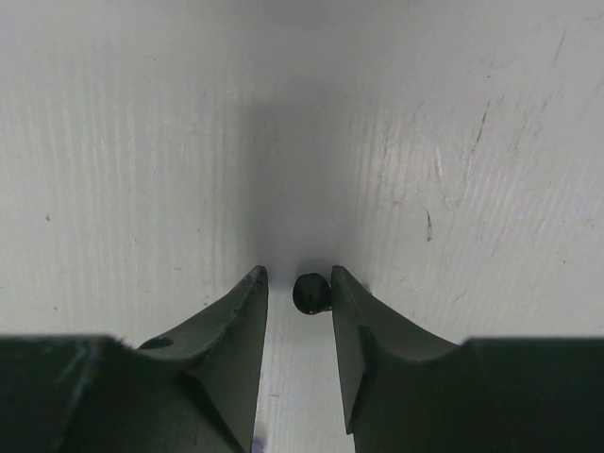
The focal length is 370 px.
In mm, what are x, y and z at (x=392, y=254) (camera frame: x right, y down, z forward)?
(36, 10, 151)

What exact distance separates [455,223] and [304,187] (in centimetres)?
6.2

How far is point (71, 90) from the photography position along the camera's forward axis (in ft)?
0.415

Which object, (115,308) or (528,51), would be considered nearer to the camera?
(528,51)

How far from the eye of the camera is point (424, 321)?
6.42 inches

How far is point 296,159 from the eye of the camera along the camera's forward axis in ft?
0.447

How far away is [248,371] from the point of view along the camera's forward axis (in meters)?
0.094

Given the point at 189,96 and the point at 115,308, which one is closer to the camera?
the point at 189,96

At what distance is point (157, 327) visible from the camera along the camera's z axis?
6.41 inches

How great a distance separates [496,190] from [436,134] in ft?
0.111

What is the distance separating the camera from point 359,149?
5.32 inches

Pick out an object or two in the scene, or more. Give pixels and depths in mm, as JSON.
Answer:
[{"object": "desk", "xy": [142, 142], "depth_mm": 133}, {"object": "black earbud", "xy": [310, 293], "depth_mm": 148}]

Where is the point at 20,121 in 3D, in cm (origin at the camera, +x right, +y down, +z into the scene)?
(-10.1, -3.9, 13.0)

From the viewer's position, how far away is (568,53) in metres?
0.124

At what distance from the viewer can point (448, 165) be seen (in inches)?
5.42

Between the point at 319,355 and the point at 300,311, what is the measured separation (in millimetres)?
32

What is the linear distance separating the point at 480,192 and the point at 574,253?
0.168 feet

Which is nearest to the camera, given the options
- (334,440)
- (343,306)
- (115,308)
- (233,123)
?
(343,306)
